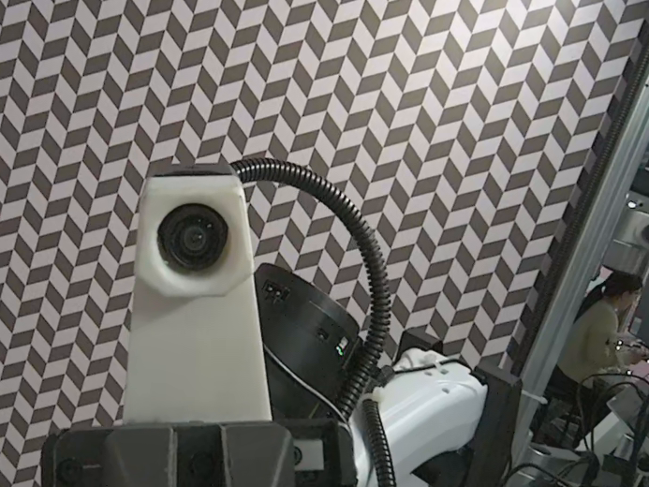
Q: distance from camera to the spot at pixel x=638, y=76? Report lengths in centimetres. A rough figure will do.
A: 79 cm or so.
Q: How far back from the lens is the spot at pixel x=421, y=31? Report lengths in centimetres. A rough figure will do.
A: 75 cm or so.
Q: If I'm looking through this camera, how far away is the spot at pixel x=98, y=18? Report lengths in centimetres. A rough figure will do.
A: Approximately 67 cm.
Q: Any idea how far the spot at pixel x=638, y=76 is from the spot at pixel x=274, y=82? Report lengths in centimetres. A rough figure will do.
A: I'd say 40 cm.
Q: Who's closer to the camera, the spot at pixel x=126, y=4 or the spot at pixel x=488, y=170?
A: That would be the spot at pixel x=126, y=4.
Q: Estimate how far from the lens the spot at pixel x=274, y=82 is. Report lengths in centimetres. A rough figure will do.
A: The spot at pixel x=274, y=82 sits about 73 cm away.
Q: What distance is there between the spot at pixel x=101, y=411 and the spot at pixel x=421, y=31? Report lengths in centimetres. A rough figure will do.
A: I'd say 57 cm.
